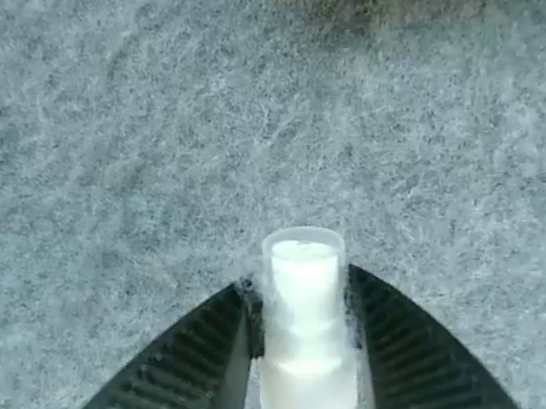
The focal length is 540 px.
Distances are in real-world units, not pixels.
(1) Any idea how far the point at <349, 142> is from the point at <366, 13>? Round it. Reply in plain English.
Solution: The distance from the point at <349, 142> to the point at <366, 13> is 4cm.
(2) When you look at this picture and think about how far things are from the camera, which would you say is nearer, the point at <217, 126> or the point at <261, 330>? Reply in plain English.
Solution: Between the point at <217, 126> and the point at <261, 330>, the one that comes first in depth is the point at <261, 330>.
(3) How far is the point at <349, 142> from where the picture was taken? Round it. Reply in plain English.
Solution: The point at <349, 142> is at a depth of 18cm.
